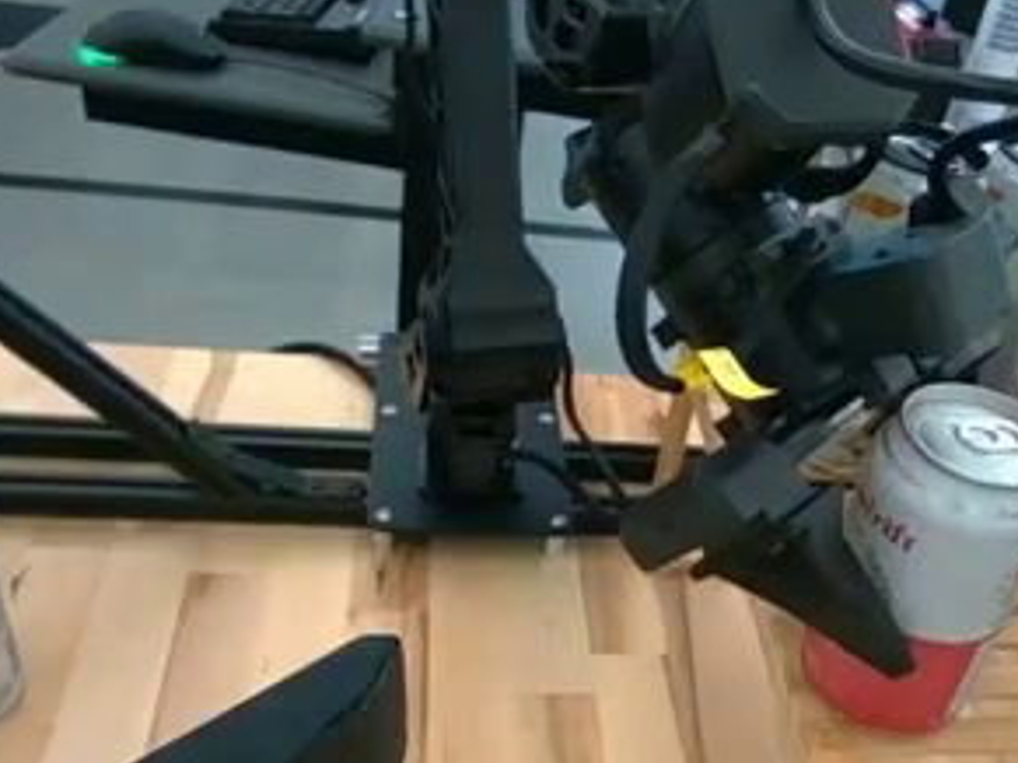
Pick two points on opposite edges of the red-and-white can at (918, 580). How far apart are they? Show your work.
Real size ≈ 12.8 cm
Edge pixels: (854, 715), (1006, 395)
Apparent size = sqrt((1006 - 854)^2 + (715 - 395)^2) = 354 px
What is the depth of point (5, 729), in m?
0.557
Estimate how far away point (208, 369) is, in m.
0.806
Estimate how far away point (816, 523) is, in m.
0.367
